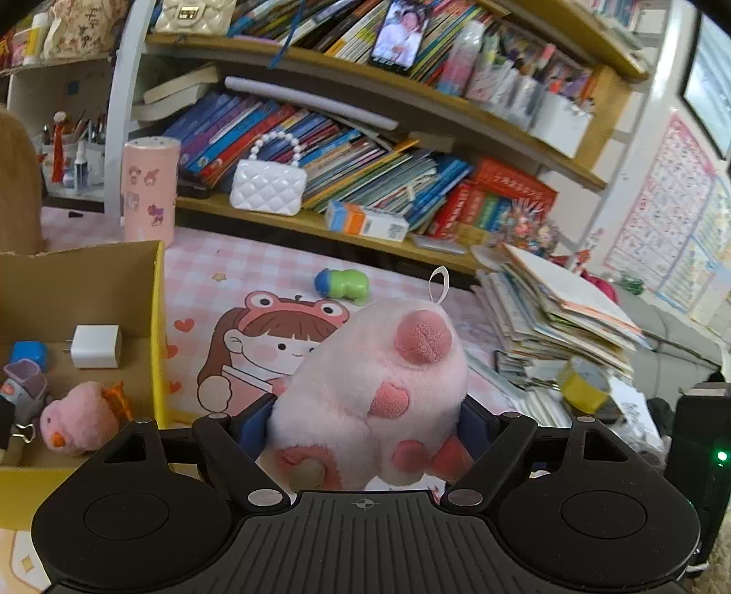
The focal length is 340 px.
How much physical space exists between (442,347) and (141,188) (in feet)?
1.530

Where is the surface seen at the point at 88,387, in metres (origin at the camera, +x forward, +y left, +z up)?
(0.197, 0.219, -0.057)

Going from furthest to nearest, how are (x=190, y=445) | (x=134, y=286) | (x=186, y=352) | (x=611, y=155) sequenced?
(x=611, y=155)
(x=186, y=352)
(x=134, y=286)
(x=190, y=445)

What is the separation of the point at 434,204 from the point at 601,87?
47.5 cm

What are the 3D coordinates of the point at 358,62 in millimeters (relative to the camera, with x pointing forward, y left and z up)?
(470, 15, 437)

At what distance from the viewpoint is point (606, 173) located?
587 mm

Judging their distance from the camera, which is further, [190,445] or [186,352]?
[186,352]

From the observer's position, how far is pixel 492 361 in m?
0.504

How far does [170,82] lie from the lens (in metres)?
0.421

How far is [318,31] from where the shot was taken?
0.434 meters

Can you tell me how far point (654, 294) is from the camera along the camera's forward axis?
1.147 meters

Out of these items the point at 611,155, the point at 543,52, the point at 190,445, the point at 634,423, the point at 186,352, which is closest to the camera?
the point at 190,445

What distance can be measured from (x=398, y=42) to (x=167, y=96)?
1.330 feet

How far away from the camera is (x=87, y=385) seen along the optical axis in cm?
19.9

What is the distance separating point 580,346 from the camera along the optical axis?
467 millimetres

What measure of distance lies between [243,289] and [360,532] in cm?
44.1

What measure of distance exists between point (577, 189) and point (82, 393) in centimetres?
104.5

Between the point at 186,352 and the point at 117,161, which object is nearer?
the point at 186,352

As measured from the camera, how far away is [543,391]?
46.7cm

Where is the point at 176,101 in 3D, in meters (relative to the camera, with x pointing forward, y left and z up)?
(0.432, 0.328, 0.368)

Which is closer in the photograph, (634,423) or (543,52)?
(543,52)

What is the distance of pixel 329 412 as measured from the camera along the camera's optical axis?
0.369 ft

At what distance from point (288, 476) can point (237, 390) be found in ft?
0.761
